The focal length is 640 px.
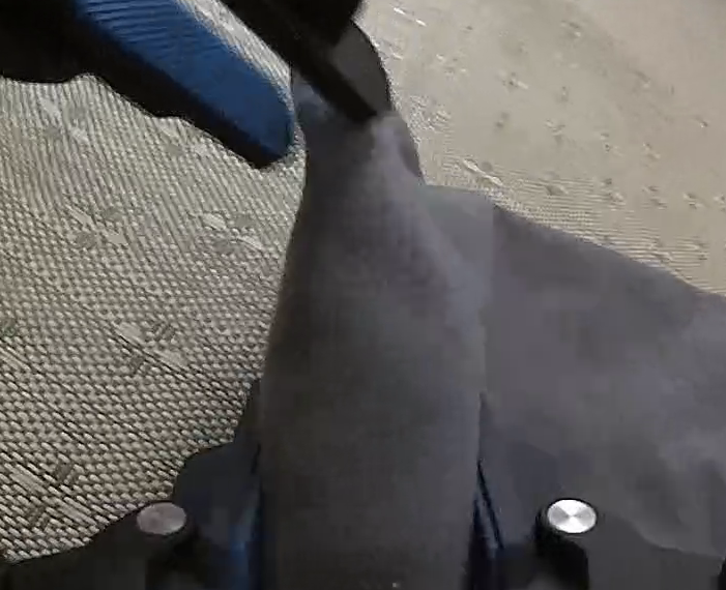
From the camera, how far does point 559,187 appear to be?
29.7 cm

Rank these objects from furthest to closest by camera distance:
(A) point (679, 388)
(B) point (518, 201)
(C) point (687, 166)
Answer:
(C) point (687, 166) → (B) point (518, 201) → (A) point (679, 388)

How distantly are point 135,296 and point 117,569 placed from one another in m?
0.112

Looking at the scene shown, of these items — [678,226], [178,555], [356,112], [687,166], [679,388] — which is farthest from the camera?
[687,166]

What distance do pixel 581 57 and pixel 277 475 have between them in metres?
0.399

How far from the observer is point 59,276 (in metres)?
0.167

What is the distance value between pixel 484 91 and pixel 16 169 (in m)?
0.236

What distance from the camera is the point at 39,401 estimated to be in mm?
145

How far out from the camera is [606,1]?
51.6 cm

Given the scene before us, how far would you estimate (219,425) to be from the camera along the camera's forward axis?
0.164m

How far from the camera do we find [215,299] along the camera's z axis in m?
0.185

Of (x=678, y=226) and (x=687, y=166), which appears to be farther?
(x=687, y=166)

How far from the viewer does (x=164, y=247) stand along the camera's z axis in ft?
0.616

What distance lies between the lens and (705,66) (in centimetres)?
54.0

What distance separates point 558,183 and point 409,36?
0.114 meters

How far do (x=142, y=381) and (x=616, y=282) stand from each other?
6.67 inches

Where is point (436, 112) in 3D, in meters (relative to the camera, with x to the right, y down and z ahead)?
(0.035, -0.086, 0.290)

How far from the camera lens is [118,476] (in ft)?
0.473

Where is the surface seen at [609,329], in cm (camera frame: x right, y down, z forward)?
(8.7, 1.4, 21.3)

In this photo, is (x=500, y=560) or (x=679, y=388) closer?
(x=500, y=560)

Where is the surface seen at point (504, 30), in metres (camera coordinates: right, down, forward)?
(0.092, -0.169, 0.377)

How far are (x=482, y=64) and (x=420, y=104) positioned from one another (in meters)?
0.074

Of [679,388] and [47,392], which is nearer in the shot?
[47,392]
